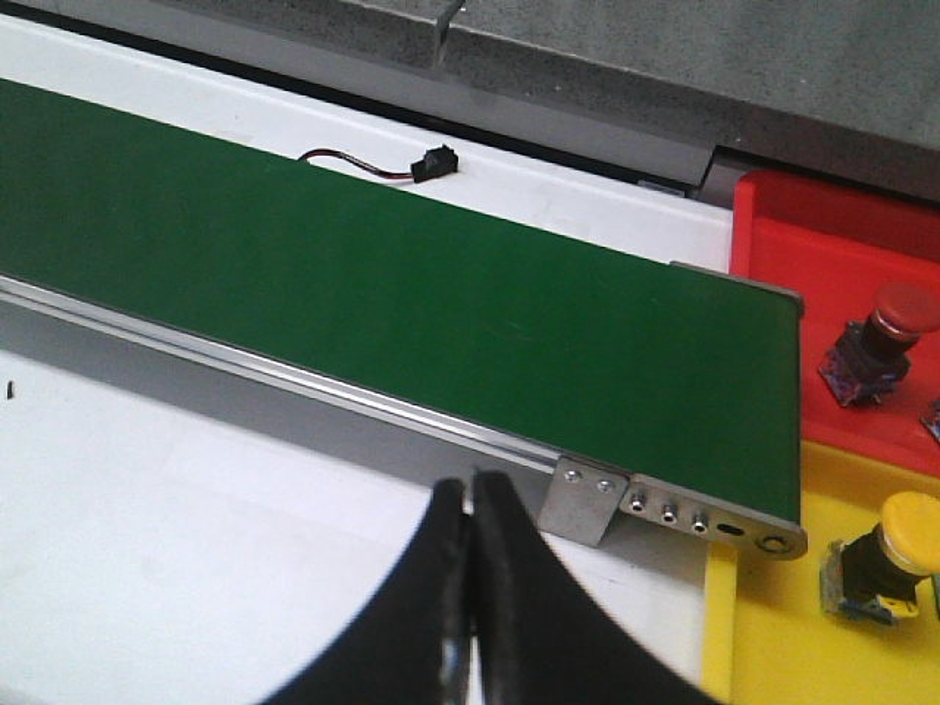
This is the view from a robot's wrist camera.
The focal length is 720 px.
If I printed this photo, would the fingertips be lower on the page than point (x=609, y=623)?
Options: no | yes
no
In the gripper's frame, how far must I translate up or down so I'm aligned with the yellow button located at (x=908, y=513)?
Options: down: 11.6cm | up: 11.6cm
down: 11.6cm
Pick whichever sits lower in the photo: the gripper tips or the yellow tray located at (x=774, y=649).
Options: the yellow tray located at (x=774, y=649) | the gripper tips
the yellow tray located at (x=774, y=649)
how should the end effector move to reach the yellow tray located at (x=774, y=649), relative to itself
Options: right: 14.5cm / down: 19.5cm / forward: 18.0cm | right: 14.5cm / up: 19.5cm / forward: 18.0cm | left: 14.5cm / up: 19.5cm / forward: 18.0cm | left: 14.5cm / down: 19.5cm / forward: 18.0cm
right: 14.5cm / down: 19.5cm / forward: 18.0cm
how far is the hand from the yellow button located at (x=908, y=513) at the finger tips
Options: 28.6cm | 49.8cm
28.6cm
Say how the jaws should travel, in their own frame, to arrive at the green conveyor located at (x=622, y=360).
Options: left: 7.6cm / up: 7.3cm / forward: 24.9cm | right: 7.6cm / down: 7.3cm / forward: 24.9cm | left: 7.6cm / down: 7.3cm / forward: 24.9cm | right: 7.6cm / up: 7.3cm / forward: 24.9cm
right: 7.6cm / down: 7.3cm / forward: 24.9cm
